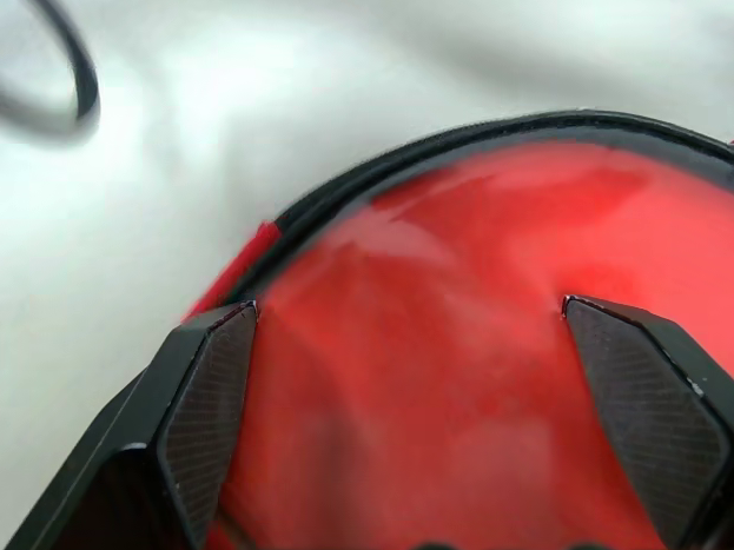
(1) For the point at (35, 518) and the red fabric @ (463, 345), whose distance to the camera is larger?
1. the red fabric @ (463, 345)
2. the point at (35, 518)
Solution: 1. the red fabric @ (463, 345)
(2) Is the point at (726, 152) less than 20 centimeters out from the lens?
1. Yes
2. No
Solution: 1. Yes
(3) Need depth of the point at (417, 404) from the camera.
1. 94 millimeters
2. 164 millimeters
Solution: 1. 94 millimeters
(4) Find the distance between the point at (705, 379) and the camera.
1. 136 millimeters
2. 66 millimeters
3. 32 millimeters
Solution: 2. 66 millimeters
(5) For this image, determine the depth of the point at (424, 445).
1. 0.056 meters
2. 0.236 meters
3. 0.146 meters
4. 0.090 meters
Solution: 4. 0.090 meters
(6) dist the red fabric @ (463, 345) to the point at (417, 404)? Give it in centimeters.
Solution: 1.7 centimeters
